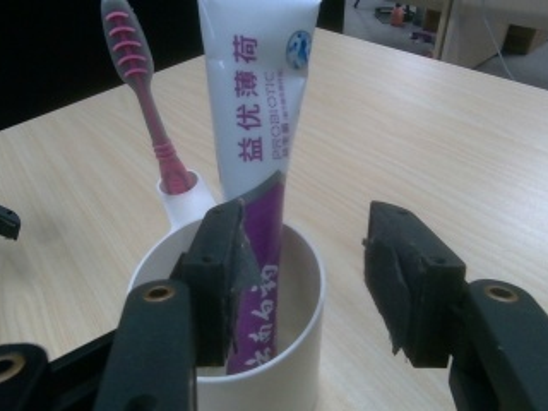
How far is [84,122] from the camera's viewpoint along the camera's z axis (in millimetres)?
444

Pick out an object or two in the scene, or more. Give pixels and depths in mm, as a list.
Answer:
- tube [252, 112]: 119 mm

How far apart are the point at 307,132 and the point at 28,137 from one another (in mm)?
325

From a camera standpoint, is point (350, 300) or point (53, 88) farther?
point (53, 88)

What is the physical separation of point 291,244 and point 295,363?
0.171 feet

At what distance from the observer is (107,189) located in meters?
0.347

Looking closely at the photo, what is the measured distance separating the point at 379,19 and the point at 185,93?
2.547 m

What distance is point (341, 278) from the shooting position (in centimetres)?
25.3

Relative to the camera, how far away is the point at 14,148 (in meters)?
0.416

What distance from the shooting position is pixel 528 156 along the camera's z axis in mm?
332

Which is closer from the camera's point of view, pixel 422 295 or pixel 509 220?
pixel 422 295

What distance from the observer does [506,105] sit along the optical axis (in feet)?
1.308

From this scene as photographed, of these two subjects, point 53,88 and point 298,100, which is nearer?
point 298,100

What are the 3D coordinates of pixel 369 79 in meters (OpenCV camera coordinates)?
(0.119, -0.157, 0.465)

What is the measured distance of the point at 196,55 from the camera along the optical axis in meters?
0.692

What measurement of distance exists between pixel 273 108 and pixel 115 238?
0.225 meters

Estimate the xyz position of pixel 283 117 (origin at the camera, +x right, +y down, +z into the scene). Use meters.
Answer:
(0.003, -0.030, 0.126)

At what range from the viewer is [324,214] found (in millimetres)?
299
